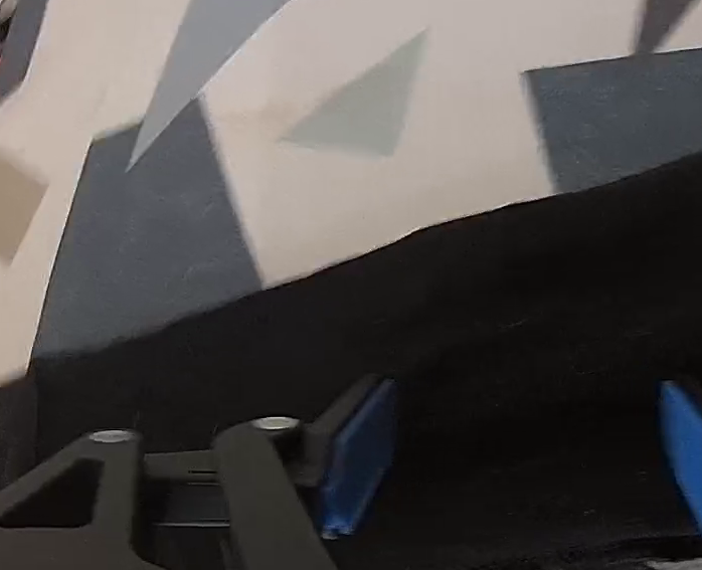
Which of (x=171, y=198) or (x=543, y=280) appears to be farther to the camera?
(x=171, y=198)

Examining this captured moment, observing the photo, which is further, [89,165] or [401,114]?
[89,165]

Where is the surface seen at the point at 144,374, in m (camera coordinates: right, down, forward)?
(-0.059, 0.025, 0.207)

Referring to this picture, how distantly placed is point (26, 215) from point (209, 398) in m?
0.16

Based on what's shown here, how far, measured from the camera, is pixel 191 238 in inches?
10.07

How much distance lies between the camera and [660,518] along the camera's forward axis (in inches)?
5.53

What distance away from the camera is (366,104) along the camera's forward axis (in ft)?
0.84

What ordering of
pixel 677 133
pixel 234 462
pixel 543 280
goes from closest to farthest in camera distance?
pixel 234 462 < pixel 543 280 < pixel 677 133

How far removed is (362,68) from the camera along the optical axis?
0.27m

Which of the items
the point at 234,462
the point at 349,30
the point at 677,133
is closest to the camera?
the point at 234,462

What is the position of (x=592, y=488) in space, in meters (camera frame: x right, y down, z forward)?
(0.049, 0.044, 0.149)

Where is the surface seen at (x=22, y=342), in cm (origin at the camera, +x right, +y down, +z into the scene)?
(-12.3, 2.3, 26.2)

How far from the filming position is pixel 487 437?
0.16m

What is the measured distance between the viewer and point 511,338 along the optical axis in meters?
0.16

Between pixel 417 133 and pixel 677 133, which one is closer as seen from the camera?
pixel 677 133

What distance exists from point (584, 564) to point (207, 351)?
4.37 inches

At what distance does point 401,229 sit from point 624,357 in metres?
0.09

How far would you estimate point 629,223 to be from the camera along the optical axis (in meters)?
0.16

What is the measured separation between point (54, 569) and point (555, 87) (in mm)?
211

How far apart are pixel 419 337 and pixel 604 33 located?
13.6 centimetres

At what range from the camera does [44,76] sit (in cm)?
35.5

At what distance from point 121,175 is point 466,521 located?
0.20m

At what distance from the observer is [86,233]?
11.00 inches
